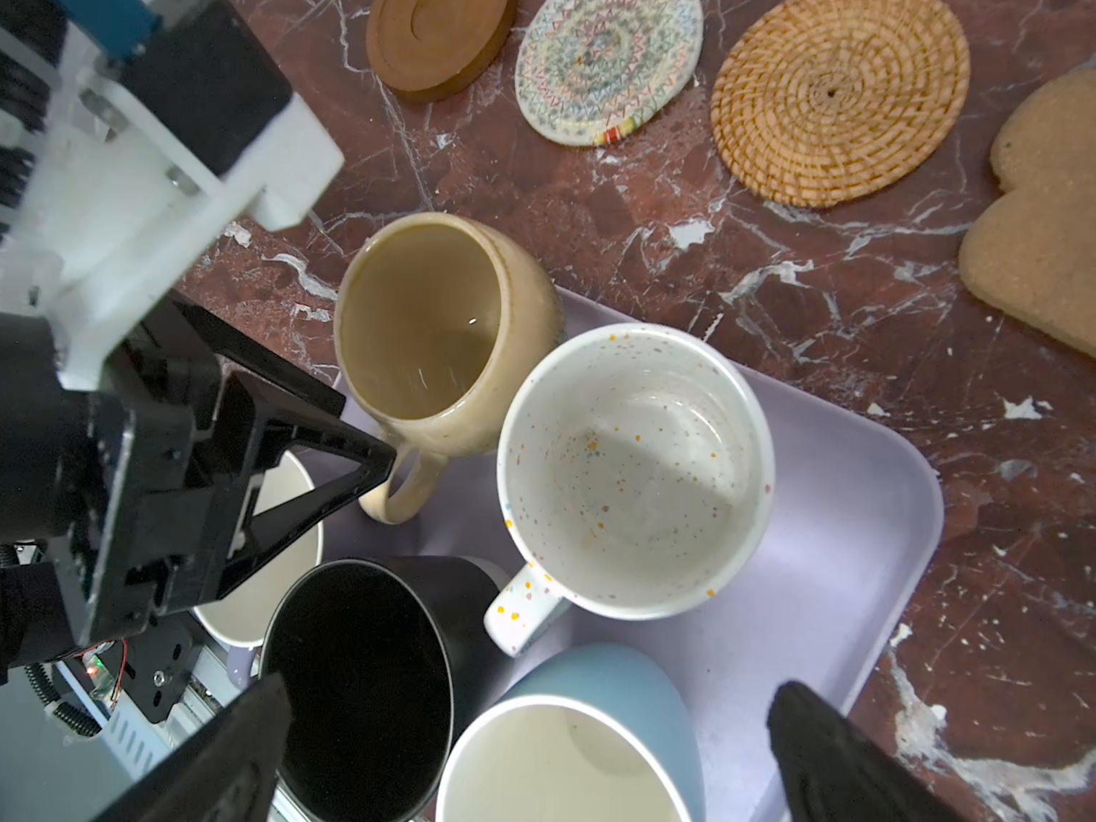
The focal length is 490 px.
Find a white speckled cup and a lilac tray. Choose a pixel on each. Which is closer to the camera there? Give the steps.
White speckled cup: pixel (637, 445), depth ≈ 24.6 cm
Lilac tray: pixel (800, 620), depth ≈ 21.7 cm
Depths: 21.7 < 24.6
Answer: lilac tray
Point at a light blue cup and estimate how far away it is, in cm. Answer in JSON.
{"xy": [574, 770], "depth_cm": 20.5}
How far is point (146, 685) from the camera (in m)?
0.350
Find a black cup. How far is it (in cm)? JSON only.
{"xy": [382, 652], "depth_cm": 24.7}
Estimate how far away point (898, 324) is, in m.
0.219
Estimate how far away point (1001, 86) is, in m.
0.215
